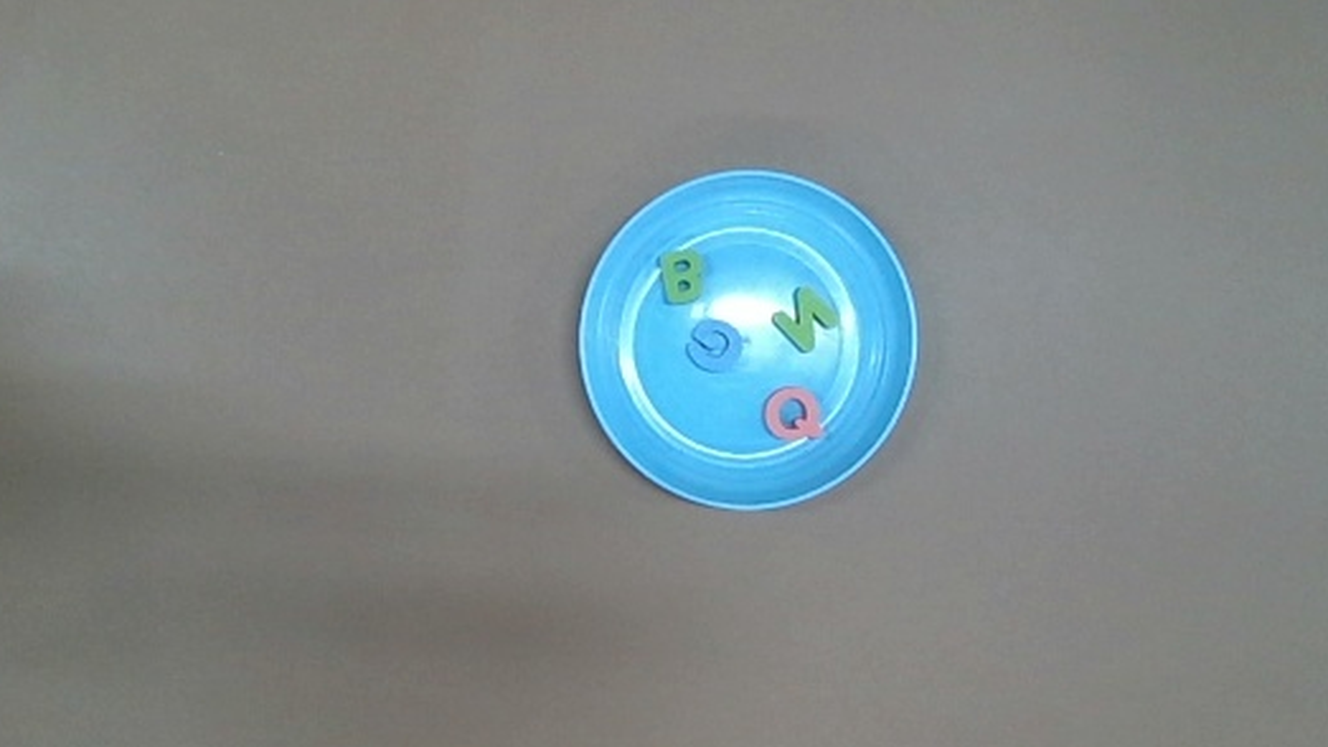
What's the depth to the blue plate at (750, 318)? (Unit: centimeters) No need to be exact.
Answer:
59 centimeters
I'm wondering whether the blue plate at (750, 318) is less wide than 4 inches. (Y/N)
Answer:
N
